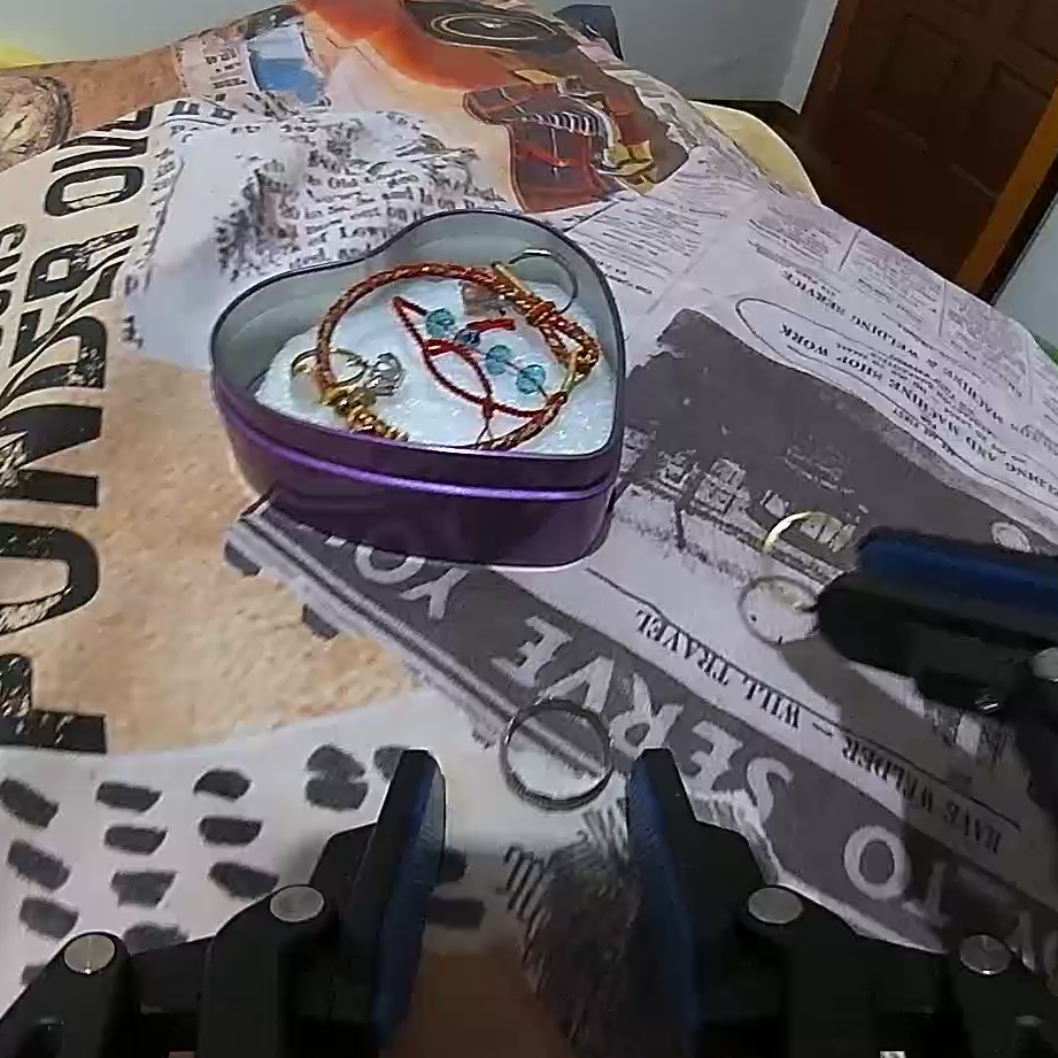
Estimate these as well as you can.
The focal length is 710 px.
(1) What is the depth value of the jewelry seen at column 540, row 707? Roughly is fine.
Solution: 14 cm
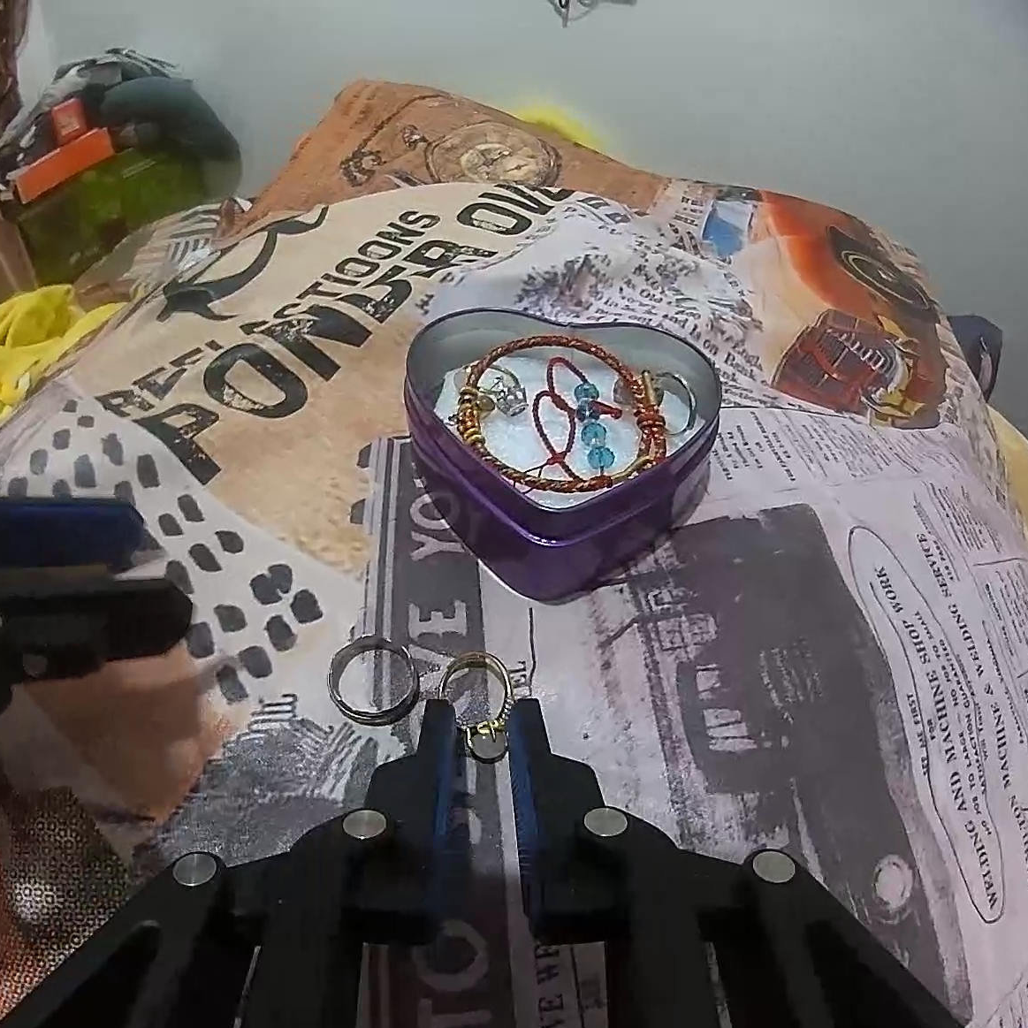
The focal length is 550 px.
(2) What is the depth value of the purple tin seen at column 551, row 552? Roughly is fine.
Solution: 13 cm
